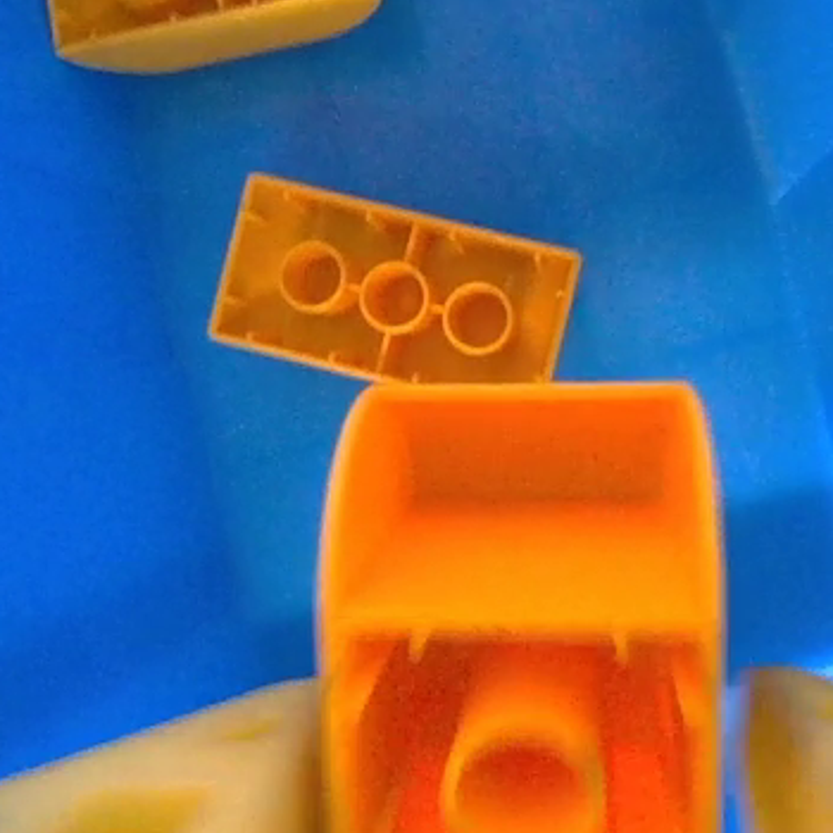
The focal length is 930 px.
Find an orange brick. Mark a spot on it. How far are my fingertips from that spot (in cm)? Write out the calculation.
Where the fingertips would meet: at (545, 716), depth ≈ 9.3 cm
Orange brick: at (522, 543), depth ≈ 8.8 cm
Ahead = object depth − fingertip depth = 8.8 − 9.3 = -0.5 cm
Right of the fingertips ≈ -0.2 cm
Down from the fingertips ≈ -1.8 cm
Total distance = √(ahead² + right² + down²) = √((-0.5)² + (-0.2)² + (-1.8)²) = 1.9 cm
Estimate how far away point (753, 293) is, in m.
0.189
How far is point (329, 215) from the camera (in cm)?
17.7
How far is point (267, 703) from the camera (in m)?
0.084
